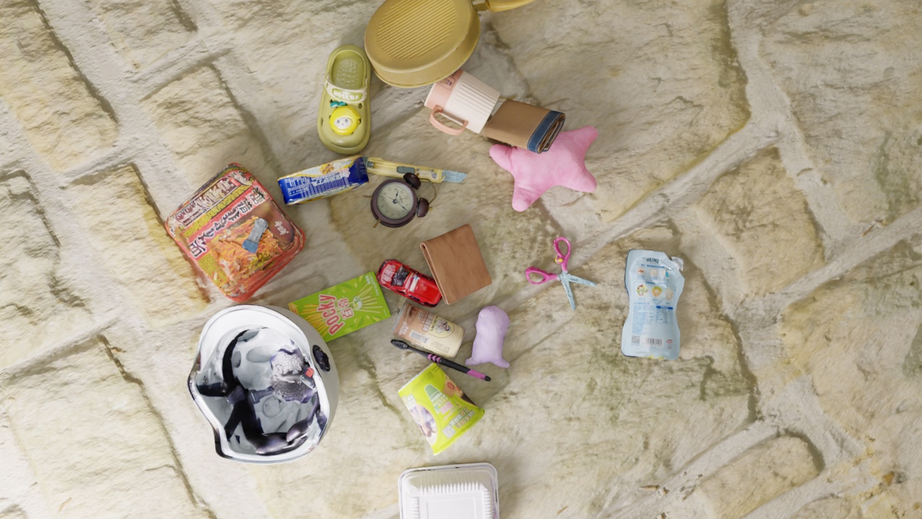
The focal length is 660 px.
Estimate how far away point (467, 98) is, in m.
1.08
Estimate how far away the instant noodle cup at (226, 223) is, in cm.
109.5
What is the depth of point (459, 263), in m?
1.12
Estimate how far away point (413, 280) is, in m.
1.10
